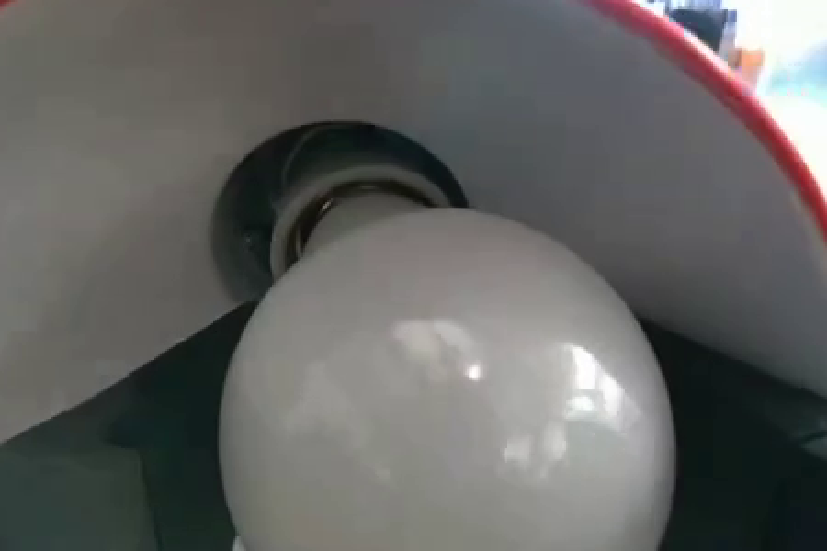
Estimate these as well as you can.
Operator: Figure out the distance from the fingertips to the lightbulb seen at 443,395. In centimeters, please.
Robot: My estimate: 5.0 centimeters.
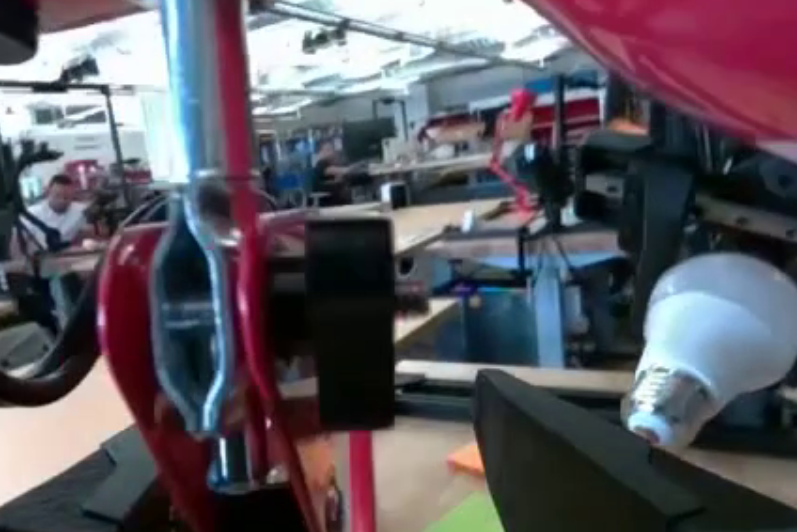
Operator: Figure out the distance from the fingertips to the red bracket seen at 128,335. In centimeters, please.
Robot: My estimate: 5.2 centimeters.
